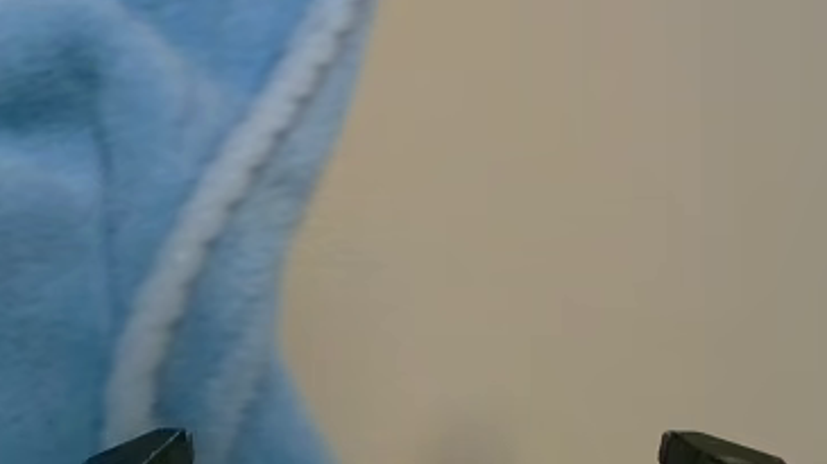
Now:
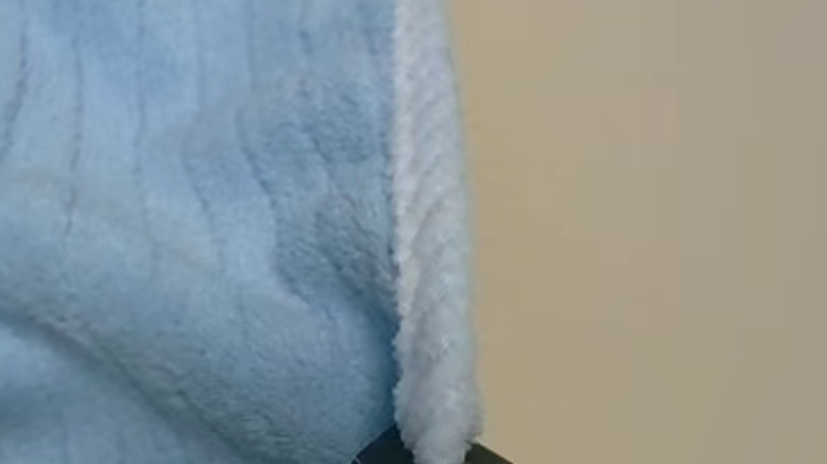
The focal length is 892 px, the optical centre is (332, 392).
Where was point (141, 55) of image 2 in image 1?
out of view
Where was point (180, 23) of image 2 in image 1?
out of view
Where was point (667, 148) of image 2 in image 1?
out of view
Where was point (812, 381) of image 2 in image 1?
out of view
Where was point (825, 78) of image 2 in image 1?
out of view
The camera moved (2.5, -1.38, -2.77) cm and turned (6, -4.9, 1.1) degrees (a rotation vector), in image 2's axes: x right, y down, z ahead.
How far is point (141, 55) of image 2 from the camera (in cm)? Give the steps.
Match in image 1: out of view, so can't triangulate
Depth ~ 16.6 cm
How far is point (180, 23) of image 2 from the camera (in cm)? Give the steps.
Match in image 1: out of view, so can't triangulate
Depth ~ 16.9 cm
